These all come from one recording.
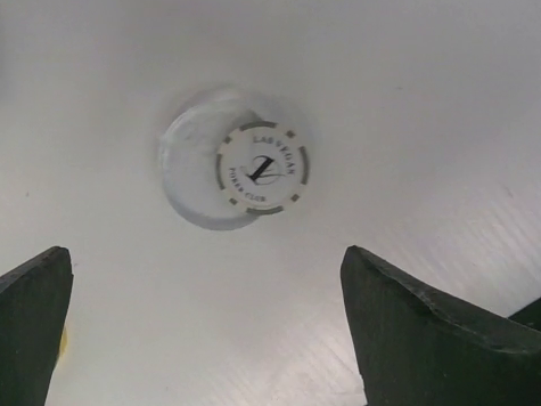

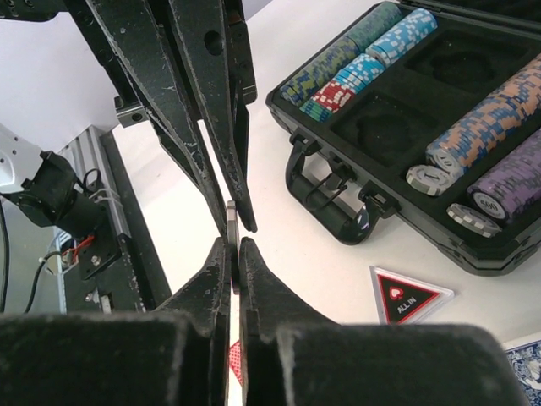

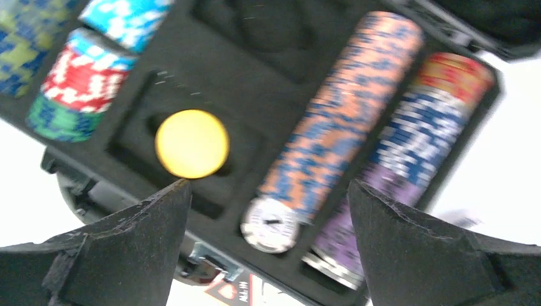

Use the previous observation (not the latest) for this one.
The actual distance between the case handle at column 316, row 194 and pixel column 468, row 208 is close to 14cm.
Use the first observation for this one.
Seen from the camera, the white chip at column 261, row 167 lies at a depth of 21cm.
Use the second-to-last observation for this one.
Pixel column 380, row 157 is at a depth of 37cm.
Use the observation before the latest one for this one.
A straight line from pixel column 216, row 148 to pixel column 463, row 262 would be 25cm long.
